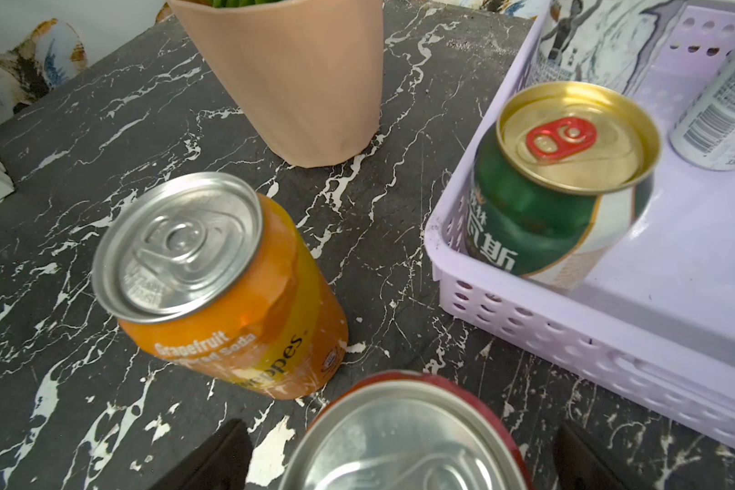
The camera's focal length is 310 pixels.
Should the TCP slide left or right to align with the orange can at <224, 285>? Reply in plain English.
Relative to my fingers, the orange can at <224, 285> is on my left.
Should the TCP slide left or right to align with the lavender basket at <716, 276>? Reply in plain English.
Relative to my fingers, the lavender basket at <716, 276> is on my right.
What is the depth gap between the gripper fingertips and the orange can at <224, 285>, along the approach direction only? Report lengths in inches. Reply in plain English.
Projected onto the approach axis, the distance from the fingertips to the orange can at <224, 285> comes to 0.7 inches.
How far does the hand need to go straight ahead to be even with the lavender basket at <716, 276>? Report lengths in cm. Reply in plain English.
The fingertips would draw level with the lavender basket at <716, 276> after a forward move of 11.6 centimetres.
